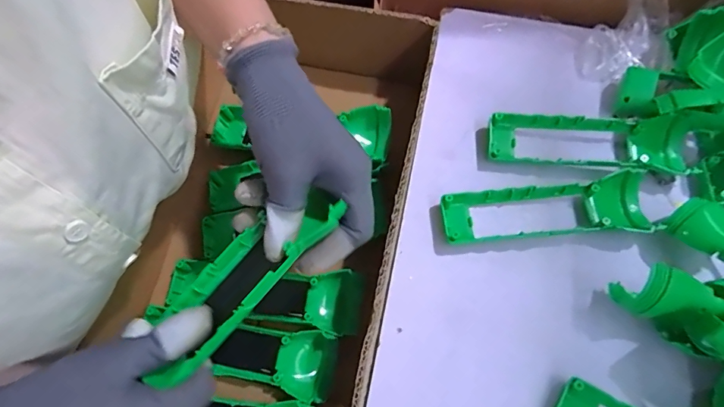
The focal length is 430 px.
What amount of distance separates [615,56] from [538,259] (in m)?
0.217

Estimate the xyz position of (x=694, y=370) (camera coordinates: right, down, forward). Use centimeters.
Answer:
(24.0, 12.1, 31.5)

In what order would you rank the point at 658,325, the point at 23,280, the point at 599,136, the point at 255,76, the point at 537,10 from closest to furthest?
1. the point at 23,280
2. the point at 255,76
3. the point at 658,325
4. the point at 599,136
5. the point at 537,10

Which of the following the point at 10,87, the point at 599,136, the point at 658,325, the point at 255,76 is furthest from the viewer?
the point at 599,136

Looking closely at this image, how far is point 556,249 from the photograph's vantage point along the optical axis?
353mm

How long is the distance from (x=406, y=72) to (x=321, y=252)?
25.8 centimetres

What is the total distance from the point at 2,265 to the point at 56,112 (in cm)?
7.1

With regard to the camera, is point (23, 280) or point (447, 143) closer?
point (23, 280)

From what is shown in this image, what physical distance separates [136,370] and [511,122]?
34.2 cm

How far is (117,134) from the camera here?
0.687 ft

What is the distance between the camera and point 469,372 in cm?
31.7

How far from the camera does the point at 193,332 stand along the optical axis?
25.6cm

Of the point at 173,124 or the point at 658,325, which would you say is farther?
the point at 658,325

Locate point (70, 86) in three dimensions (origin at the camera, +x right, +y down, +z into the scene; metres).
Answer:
(-0.126, -0.050, 0.180)

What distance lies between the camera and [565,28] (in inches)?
16.92

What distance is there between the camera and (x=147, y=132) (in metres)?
0.234

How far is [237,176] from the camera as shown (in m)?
0.398

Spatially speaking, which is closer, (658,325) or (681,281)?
(681,281)

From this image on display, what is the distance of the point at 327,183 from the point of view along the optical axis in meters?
0.257

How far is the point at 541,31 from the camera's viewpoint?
17.09 inches

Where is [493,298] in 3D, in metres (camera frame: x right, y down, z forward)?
(0.103, 0.076, 0.337)

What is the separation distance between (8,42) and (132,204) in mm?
102

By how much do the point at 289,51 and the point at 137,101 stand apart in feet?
0.310
